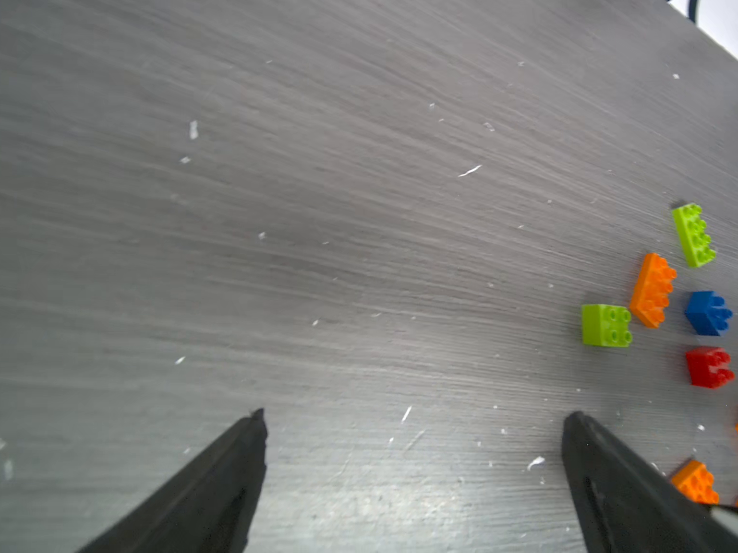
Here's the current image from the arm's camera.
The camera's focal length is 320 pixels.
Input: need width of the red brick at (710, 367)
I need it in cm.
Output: Close to 4.0 centimeters.
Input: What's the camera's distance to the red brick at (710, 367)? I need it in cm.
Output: Somewhere near 31.3 centimeters.
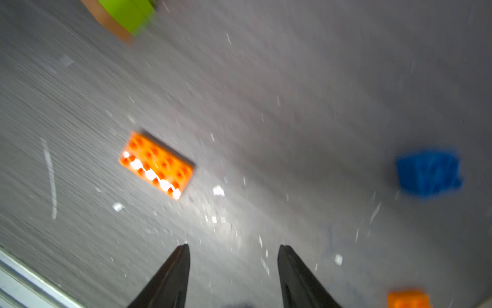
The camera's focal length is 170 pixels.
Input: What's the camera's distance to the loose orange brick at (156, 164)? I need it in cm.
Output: Somewhere near 16.0 centimeters.
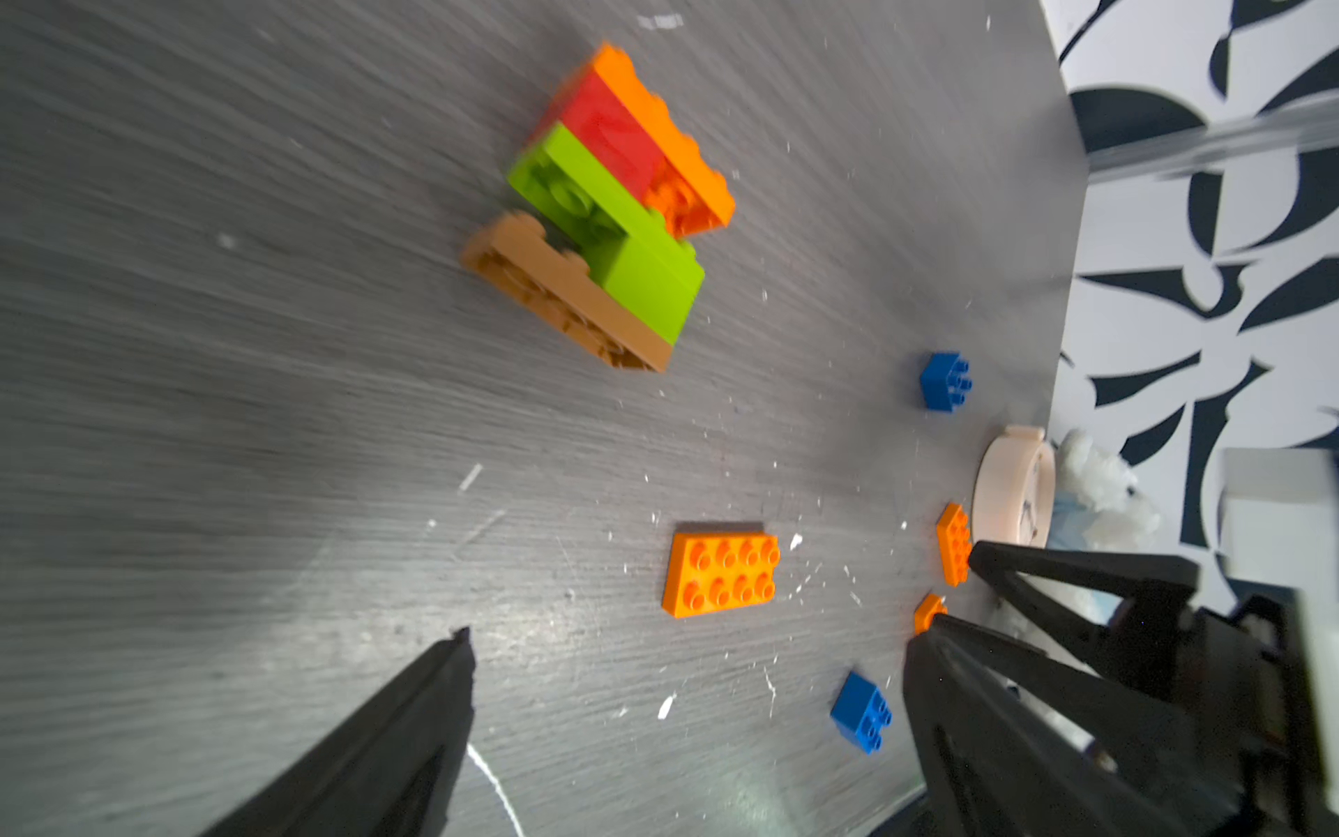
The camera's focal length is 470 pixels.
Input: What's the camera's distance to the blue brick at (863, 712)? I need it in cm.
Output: Somewhere near 30.1 centimeters.
